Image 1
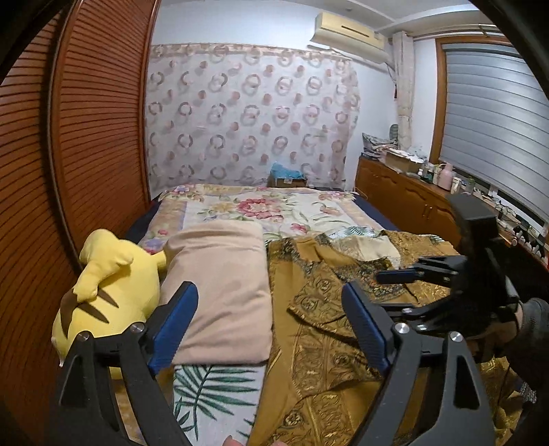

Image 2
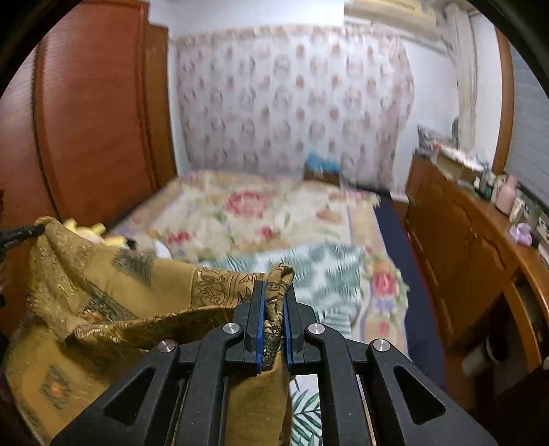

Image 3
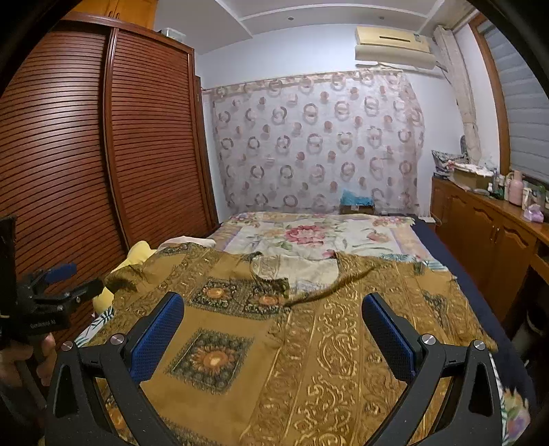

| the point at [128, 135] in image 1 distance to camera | 776mm |
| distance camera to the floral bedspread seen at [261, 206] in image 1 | 1239mm |
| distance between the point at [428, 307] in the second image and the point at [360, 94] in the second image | 1745mm |
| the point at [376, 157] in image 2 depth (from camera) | 1741mm |
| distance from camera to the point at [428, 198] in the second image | 1355mm |
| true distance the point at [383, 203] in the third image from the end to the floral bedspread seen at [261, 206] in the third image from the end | 1343mm |
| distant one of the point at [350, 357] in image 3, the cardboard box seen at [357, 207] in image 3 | the cardboard box seen at [357, 207] in image 3 |
